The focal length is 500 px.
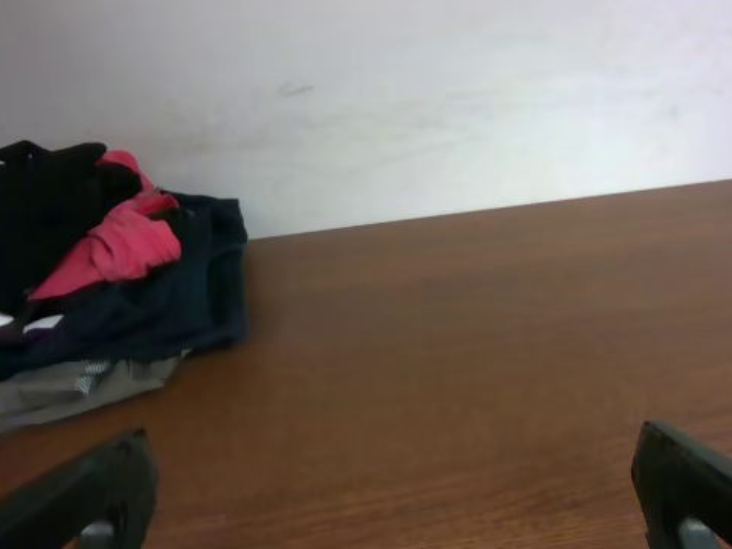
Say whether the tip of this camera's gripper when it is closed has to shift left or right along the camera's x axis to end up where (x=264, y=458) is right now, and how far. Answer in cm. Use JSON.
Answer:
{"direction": "left", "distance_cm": 7.0}

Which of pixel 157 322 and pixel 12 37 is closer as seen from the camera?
pixel 157 322

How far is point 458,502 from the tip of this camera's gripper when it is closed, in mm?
210

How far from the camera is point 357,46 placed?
534mm

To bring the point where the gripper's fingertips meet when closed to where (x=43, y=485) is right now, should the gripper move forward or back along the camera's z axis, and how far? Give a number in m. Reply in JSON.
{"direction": "back", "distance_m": 0.023}

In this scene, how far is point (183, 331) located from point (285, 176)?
0.268m

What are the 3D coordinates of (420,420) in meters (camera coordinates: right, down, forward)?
(0.037, 0.099, 0.334)

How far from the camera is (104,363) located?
0.380 m

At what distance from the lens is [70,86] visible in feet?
1.775

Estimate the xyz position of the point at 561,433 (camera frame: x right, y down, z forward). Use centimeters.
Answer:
(12.5, 10.2, 30.7)

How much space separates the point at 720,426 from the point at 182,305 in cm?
38.2

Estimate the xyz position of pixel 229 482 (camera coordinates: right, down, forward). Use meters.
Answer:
(-0.084, 0.129, 0.310)

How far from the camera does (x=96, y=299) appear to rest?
14.67 inches

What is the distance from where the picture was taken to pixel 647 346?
36.6 centimetres

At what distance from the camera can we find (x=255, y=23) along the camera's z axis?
0.519m

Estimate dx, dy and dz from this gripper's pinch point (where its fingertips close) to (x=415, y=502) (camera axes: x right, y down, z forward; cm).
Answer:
(2.3, 9.6, 18.5)

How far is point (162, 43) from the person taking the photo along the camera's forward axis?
0.525 m

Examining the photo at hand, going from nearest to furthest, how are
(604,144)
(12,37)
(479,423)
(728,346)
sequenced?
(479,423), (728,346), (12,37), (604,144)

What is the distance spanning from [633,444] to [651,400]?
4.5cm

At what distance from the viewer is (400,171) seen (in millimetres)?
604

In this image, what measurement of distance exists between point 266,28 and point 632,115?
438mm

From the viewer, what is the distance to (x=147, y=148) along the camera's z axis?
22.65 inches

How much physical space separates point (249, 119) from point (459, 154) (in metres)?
0.248

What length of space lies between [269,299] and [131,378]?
15.3 centimetres

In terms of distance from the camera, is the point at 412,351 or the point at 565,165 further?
the point at 565,165

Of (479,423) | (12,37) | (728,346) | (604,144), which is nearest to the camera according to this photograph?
(479,423)

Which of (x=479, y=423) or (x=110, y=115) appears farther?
(x=110, y=115)
